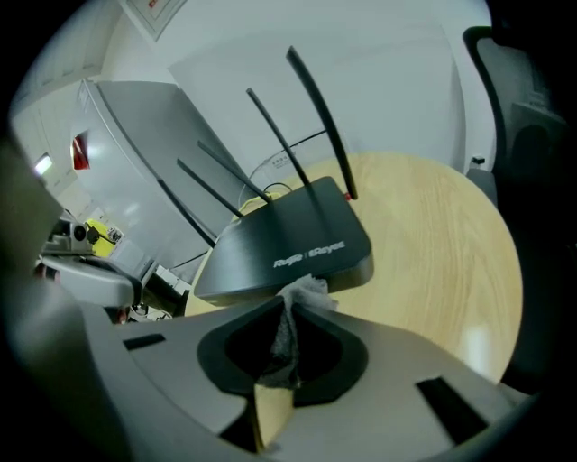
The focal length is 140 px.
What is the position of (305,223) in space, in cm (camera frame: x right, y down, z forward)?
(2.1, -0.5, 16.0)

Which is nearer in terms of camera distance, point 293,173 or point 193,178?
point 193,178

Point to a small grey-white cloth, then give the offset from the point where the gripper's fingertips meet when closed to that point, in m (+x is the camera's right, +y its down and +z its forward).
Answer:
(305, 290), offset (0.022, 0.001, 0.005)

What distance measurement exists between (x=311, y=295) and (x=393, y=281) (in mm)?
79

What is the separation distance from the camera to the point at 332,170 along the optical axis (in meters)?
0.338

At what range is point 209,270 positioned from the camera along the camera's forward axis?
0.668 ft

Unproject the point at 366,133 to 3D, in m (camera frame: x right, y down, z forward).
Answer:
(0.260, -0.311, 0.357)

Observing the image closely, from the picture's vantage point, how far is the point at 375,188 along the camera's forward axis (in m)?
0.205

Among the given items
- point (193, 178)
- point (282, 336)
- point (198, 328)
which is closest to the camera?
point (198, 328)

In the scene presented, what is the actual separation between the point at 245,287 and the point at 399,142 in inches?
23.26

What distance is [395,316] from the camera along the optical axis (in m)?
0.083

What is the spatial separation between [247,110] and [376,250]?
22.06 inches

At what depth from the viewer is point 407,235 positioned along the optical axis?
124mm

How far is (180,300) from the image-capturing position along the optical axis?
0.701 m

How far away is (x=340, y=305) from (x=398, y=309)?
0.171 ft

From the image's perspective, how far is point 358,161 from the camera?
300mm

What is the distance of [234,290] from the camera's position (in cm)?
14.2

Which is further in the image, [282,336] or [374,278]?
[374,278]
